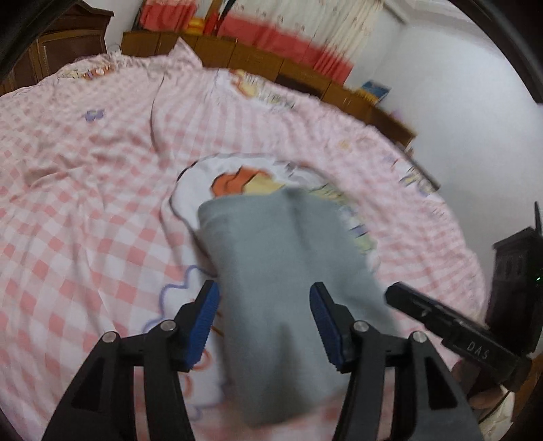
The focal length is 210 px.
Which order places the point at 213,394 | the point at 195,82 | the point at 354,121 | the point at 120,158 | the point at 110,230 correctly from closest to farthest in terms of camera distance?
1. the point at 213,394
2. the point at 110,230
3. the point at 120,158
4. the point at 195,82
5. the point at 354,121

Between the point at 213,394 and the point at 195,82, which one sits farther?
the point at 195,82

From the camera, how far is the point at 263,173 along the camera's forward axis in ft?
1.099

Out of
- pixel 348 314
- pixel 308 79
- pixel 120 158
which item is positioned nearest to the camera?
pixel 348 314

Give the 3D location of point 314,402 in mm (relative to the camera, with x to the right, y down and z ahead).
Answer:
(37, 121, 107)

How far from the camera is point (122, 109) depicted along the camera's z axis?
0.287 m

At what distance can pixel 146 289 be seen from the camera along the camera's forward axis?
142 mm

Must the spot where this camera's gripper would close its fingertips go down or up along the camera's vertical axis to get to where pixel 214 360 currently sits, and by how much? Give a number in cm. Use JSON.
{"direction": "down", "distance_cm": 5.8}

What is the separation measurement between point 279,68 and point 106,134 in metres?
2.137

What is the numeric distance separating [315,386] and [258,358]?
0.160ft

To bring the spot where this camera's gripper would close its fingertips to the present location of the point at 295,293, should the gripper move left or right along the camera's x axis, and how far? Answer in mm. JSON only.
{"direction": "right", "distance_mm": 27}

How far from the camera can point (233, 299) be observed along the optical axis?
0.137 m

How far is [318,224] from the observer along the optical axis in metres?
0.212

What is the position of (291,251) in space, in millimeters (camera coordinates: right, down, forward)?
(25, 17, 182)

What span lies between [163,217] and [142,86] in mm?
501

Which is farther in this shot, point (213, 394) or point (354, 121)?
point (354, 121)

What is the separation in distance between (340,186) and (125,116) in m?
0.442

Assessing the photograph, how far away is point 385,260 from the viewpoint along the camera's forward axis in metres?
0.320

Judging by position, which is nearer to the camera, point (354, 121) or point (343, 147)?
point (343, 147)

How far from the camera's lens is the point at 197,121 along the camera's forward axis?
356mm

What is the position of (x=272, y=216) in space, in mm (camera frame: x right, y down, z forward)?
(8, -15, 192)

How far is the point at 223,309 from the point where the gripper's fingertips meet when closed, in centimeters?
3.4

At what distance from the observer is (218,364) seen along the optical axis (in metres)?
0.127

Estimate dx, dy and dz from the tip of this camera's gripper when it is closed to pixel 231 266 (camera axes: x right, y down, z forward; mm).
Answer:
(-22, -10, 18)

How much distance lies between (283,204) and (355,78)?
3129 mm

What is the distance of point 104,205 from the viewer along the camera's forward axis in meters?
0.187

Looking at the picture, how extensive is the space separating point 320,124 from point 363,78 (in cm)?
267.4
